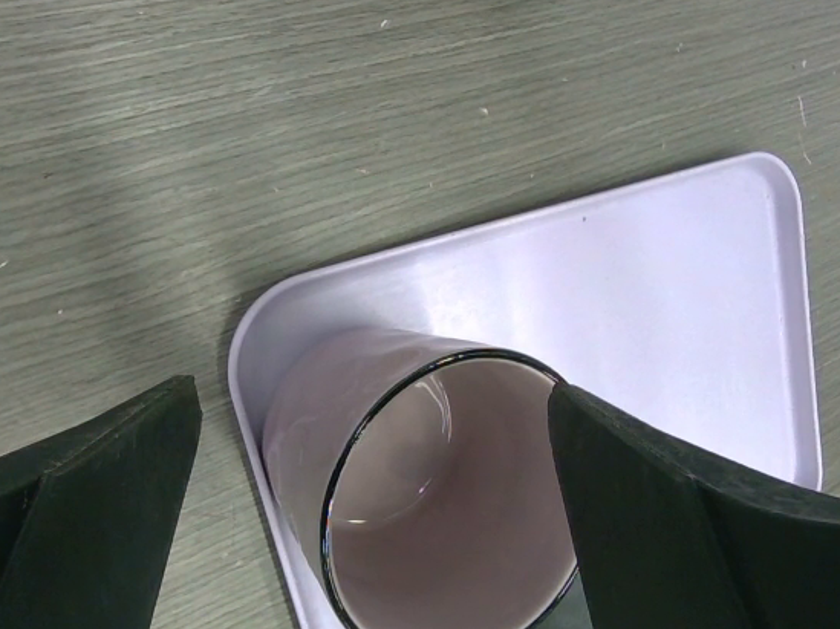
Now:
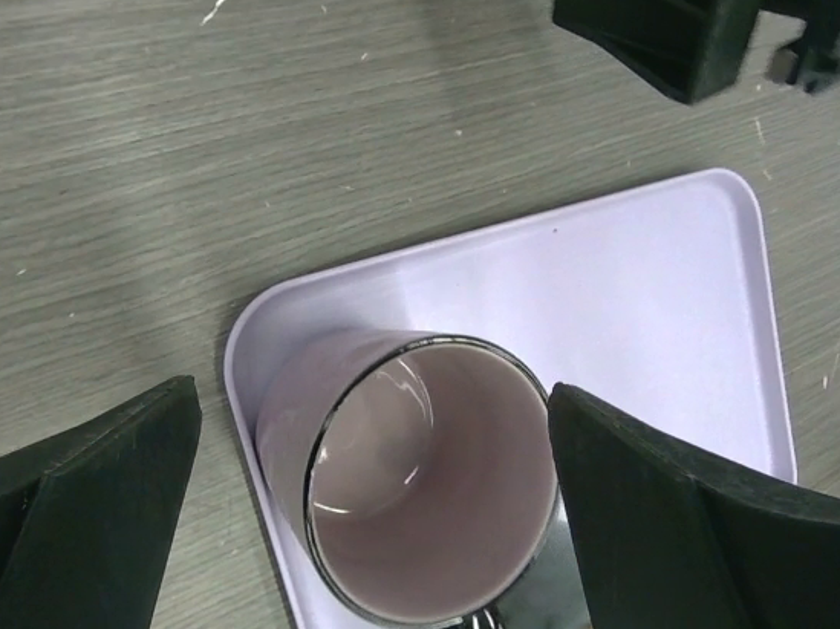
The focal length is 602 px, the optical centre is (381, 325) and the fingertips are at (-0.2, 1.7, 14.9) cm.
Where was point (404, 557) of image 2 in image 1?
[420, 576]
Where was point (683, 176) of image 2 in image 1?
[722, 161]
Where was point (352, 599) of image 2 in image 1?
out of view
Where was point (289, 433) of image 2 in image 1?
[304, 444]
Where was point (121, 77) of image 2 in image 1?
[113, 44]
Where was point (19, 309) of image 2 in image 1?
[0, 306]
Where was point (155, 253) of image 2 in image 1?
[152, 243]
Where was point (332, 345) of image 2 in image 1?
[347, 346]
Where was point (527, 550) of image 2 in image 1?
[557, 581]
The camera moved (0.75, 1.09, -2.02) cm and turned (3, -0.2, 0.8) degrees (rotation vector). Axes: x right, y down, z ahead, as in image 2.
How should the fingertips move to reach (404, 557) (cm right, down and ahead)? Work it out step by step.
Same point in image 1: (420, 576)
Lens distortion: small
With the camera's turn undone = (420, 576) rotated by (-3, 0.2, -0.8) degrees = (427, 613)
Parallax in y = 613 - 557 = 56 px
Pixels from centre = 613 - 325 = 288 px
Depth = (focal length * move down - pixels from centre * move ahead) / parallax = (602 * 1.09 - 288 * (-2.02)) / 56 = (656.18 - (-581.76)) / 56 = 1237.94 / 56 = 22.1 cm
Right of the camera = (x - centre x) * depth / focal length = (404 - 381) * 22.1 / 602 = 0.8 cm
Down from the camera = (y - centre y) * depth / focal length = (557 - 325) * 22.1 / 602 = 8.5 cm
From the fingertips = (right, down, depth) - fingertips = (0.8, 8.5, 22.1) - (-0.2, 1.7, 14.9) = (1.0, 6.8, 7.2) cm
Is that point where the fingertips would close? no
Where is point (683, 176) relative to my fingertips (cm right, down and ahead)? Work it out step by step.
Same point in image 1: (722, 161)
Lens distortion: small
With the camera's turn undone = (722, 161) rotated by (-3, 0.2, -0.8) degrees = (718, 189)
Parallax in x = 718 - 683 = 35 px
Pixels from centre = 718 - 381 = 337 px
Depth = (focal length * move right - pixels from centre * move ahead) / parallax = (602 * 0.75 - 337 * (-2.02)) / 35 = (451.5 - (-680.74)) / 35 = 1132.24 / 35 = 32.3 cm
Right of the camera: about 16.4 cm
Down from the camera: about -8.1 cm
From the fingertips = (right, down, depth) - fingertips = (16.4, -8.1, 32.3) - (-0.2, 1.7, 14.9) = (16.6, -9.8, 17.4) cm
Is that point where the fingertips would close? no
